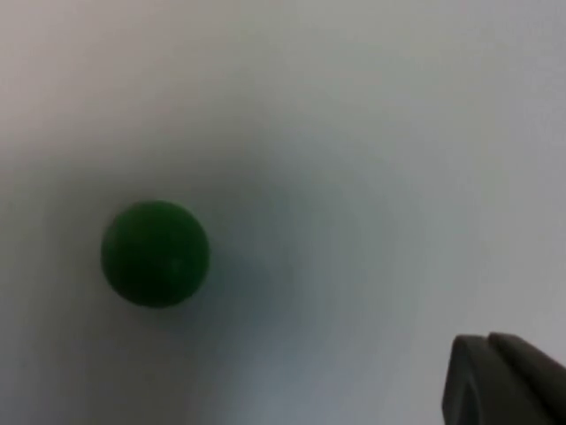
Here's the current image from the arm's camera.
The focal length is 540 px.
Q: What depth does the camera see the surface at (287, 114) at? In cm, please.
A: 27.1
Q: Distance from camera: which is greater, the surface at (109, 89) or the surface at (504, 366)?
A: surface at (109, 89)
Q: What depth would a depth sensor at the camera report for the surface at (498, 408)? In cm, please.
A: 8.9
